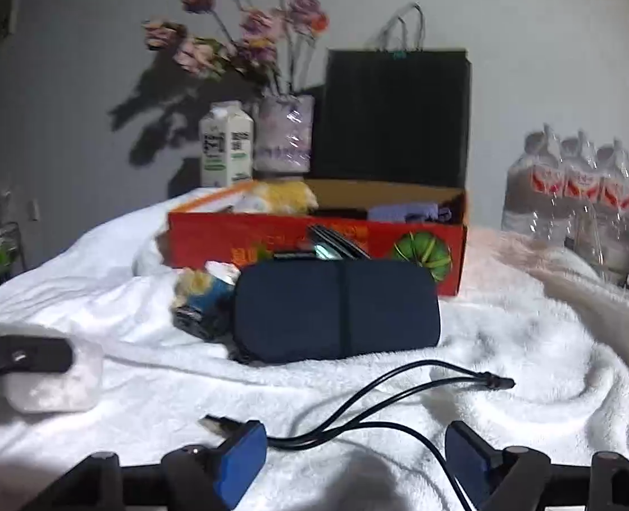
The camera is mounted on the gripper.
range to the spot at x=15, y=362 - 156 millimetres
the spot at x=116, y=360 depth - 285 millimetres
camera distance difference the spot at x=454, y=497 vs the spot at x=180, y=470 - 84 millimetres
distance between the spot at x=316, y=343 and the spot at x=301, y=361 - 16 millimetres
